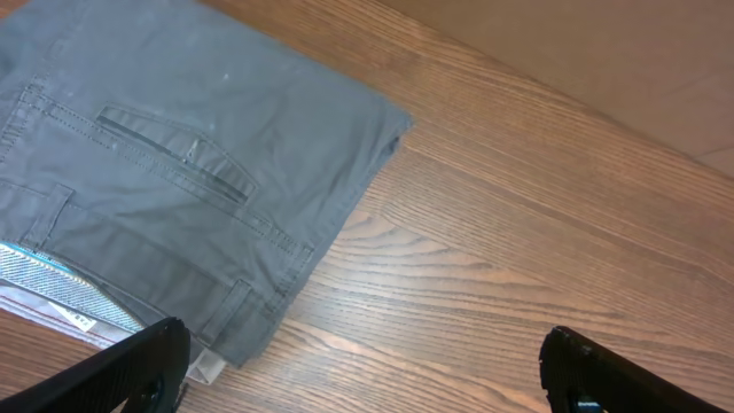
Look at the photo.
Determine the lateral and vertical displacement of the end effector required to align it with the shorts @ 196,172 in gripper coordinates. 0.135 metres left, then 0.032 metres down
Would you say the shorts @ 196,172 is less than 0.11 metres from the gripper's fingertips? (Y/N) N
